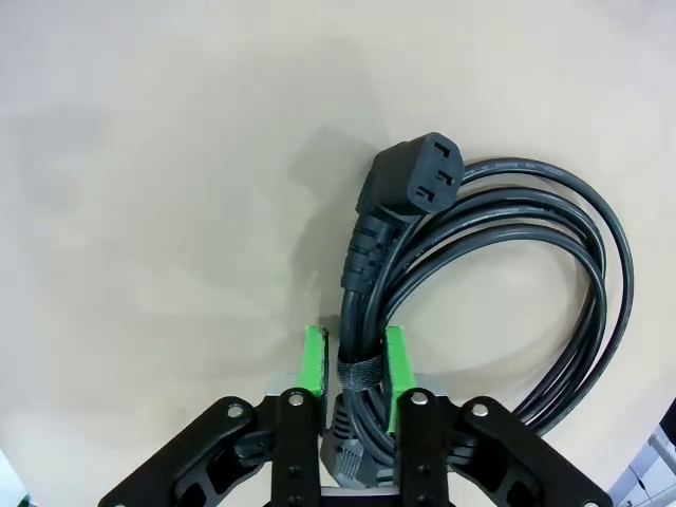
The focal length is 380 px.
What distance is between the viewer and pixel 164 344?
15.7cm

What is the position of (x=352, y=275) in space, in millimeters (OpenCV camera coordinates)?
(4, 4, 126)

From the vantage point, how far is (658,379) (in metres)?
0.22

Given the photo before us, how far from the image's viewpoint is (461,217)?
0.463ft

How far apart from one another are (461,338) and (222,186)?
125mm

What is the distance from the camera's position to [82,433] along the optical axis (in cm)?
17.6

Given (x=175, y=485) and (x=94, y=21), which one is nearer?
(x=175, y=485)

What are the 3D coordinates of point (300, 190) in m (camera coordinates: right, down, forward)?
(-0.014, -0.026, 0.138)

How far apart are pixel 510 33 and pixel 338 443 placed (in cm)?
18.4

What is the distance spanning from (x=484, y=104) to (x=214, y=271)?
0.12 metres

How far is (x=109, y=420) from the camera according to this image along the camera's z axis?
6.82 inches

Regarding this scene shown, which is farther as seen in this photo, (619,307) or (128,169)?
(619,307)

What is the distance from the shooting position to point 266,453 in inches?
3.89

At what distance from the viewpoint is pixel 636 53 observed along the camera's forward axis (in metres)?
0.12

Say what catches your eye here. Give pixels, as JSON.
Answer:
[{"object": "coiled black power cable", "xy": [413, 185]}]

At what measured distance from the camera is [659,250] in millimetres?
169

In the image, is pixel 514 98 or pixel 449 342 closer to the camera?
pixel 514 98

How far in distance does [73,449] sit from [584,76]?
350mm
